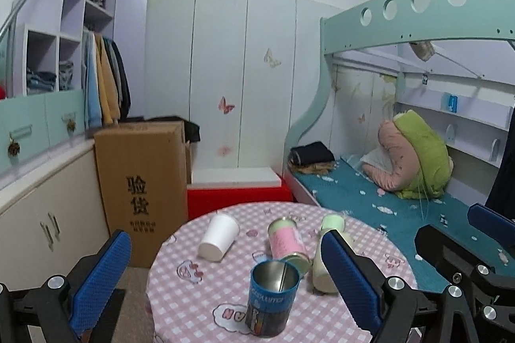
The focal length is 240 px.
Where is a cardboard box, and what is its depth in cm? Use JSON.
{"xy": [141, 159], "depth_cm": 113.0}
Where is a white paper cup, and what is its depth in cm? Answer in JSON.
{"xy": [222, 230], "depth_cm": 48.5}
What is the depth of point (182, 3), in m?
1.525
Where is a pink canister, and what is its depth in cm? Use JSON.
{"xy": [286, 241], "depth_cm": 43.2}
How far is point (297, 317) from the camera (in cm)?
32.5
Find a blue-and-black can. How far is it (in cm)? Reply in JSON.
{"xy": [275, 281], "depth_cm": 29.6}
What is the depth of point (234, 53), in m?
1.690
